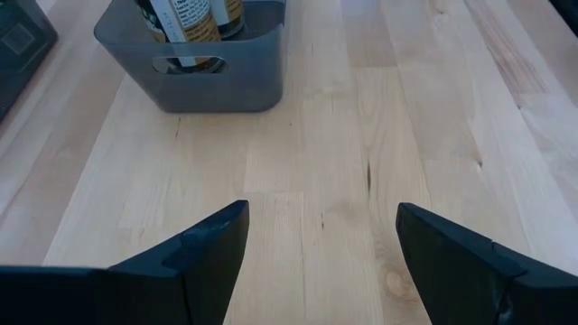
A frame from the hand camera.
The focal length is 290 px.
**If I'm looking through this camera, how far away is the surface at (442,215)?**
20.7 centimetres.

**Which sits in front relative to the camera, the surface at (479,113) or the surface at (71,60)?**
The surface at (479,113).

**Give the 3D distance separating the surface at (246,132) and the surface at (442,215).**
16.6 centimetres.

**How far do you reckon the surface at (479,113) is from the surface at (332,41)?**
15.7 centimetres.

